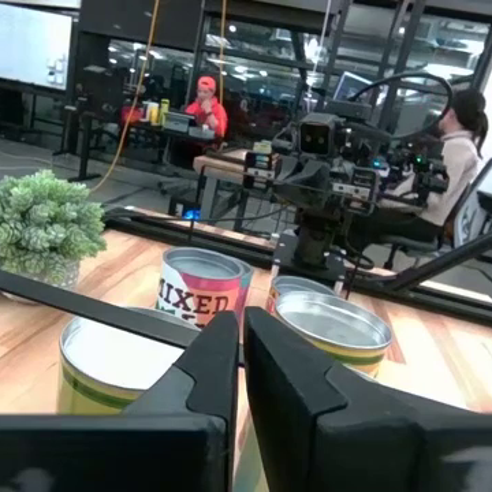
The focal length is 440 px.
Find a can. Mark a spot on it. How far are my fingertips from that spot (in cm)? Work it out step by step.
Where the fingertips would meet: pixel (238, 328), depth ≈ 11.0 cm
Can: pixel (200, 282), depth ≈ 26.1 cm
Forward = object depth - fingertip depth = 26.1 - 11.0 = 15.1 cm
Right of the fingertips ≈ -0.8 cm
Down from the fingertips ≈ -0.1 cm
Distance = sqrt(forward^2 + right^2 + down^2) = sqrt(15.1^2 + (-0.8)^2 + (-0.1)^2) = 15.1 cm
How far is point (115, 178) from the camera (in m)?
4.507
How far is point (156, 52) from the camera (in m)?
4.186
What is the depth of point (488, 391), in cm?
50.6
